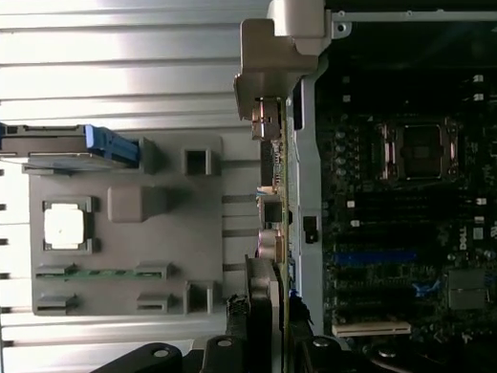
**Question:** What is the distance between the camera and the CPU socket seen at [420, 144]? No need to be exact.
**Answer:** 17 in, roughly.

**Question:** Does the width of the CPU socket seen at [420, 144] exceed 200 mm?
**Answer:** No

